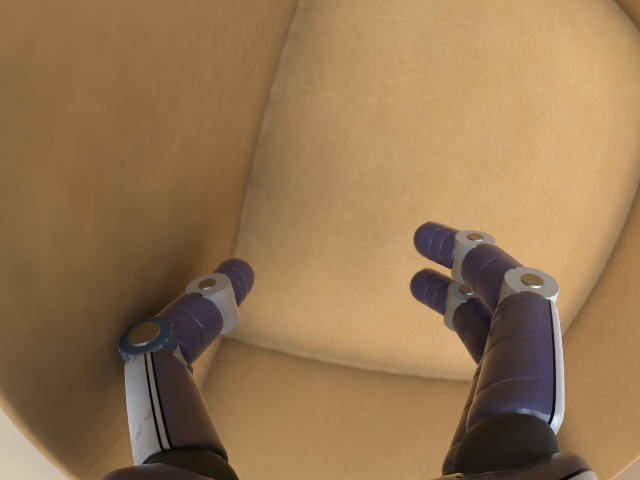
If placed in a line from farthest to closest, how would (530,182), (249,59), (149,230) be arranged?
(530,182), (249,59), (149,230)

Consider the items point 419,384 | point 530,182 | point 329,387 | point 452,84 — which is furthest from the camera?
point 419,384

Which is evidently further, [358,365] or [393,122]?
[358,365]

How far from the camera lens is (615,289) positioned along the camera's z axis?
215 millimetres

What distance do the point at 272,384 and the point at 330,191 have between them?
0.592 feet

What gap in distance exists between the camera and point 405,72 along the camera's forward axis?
0.183m

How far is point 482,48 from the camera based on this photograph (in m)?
0.169

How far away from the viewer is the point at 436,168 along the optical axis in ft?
0.691

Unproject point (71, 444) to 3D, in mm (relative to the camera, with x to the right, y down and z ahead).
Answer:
(-68, 56, 43)

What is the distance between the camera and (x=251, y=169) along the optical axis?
0.699 feet

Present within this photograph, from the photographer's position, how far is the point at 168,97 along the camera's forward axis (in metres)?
0.068

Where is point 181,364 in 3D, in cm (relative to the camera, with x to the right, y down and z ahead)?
(-3.9, 3.5, 7.0)

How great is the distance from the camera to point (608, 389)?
179 millimetres

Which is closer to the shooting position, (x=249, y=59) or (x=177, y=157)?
(x=177, y=157)

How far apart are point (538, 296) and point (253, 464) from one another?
0.214 metres

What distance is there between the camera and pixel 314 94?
7.56 inches

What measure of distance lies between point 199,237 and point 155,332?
0.227 feet

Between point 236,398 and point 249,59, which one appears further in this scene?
point 236,398

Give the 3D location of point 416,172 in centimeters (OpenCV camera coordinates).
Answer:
(7.5, -5.2, 21.3)

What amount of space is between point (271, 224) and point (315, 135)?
3.12 inches

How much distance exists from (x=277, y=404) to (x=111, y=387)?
186 mm

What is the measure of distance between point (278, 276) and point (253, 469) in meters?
0.164

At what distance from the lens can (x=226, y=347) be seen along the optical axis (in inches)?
10.52
